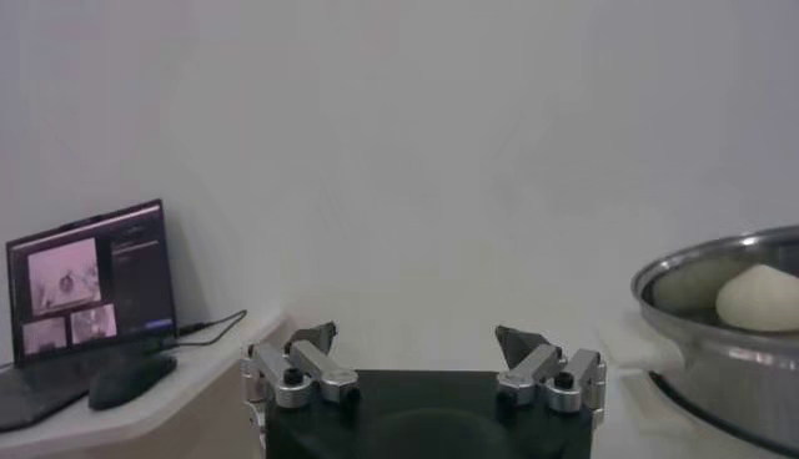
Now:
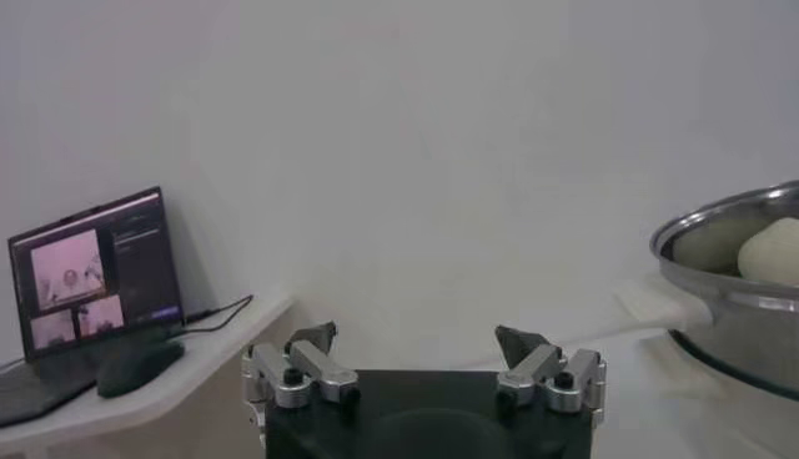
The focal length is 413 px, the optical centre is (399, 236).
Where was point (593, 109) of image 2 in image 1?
[586, 146]
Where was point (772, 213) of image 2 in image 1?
[747, 259]
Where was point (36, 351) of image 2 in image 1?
[26, 356]
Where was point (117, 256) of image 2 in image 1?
[115, 265]
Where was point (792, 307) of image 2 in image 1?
[758, 358]
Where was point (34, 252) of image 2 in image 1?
[31, 257]
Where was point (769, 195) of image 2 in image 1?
[744, 242]
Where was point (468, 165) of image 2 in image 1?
[464, 194]
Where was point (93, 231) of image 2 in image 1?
[91, 239]
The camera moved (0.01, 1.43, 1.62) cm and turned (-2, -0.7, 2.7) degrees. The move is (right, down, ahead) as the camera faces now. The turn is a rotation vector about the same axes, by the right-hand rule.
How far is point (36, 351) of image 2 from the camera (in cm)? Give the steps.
Match in image 1: (26, 356)
Lens distortion: small
With the camera's turn undone = (26, 356) rotated by (2, 0.7, -2.7) degrees = (44, 356)
Disparity in x = 44 - 36 = 8 px, too small to triangulate
Depth by eye ≈ 75.0 cm
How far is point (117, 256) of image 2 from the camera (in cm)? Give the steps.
Match in image 1: (115, 265)
Lens distortion: small
With the camera's turn undone = (115, 265) rotated by (2, 0.7, -2.7) degrees = (124, 263)
Disparity in x = 124 - 117 = 7 px, too small to triangulate
Depth by eye ≈ 71.7 cm
